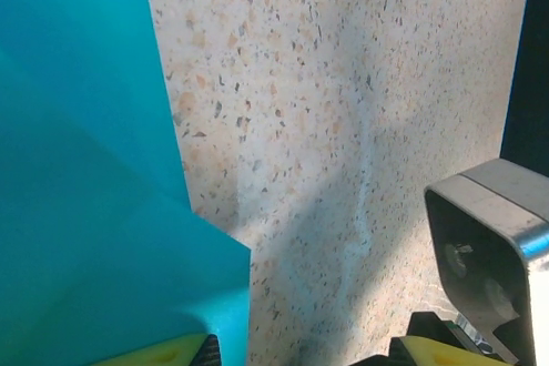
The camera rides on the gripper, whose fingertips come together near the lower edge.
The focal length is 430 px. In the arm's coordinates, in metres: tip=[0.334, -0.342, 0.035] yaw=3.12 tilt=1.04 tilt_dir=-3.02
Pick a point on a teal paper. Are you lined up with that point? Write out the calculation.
Teal paper: at (81, 261)
Spot straight below the gripper: (231, 325)
Gap right in the picture ≈ -0.031 m
Gap up in the picture ≈ 0.030 m
Picture right, in the arm's axes = (cos(yaw), sin(yaw)) = (cos(3.12), sin(3.12)) = (-1.000, 0.022)
Picture up, in the arm's axes = (-sin(yaw), cos(yaw)) = (-0.022, -1.000)
Move = gap right * picture right + gap up * picture up = -0.031 * (-1.000, 0.022) + 0.030 * (-0.022, -1.000) = (0.030, -0.031) m
Goal = tip + move = (0.334, -0.342) + (0.030, -0.031) = (0.364, -0.373) m
Distance to move = sqrt(0.030^2 + (-0.031)^2) = 0.043 m
Lined up (within 0.02 m)? 0.043 >= 0.02, so no
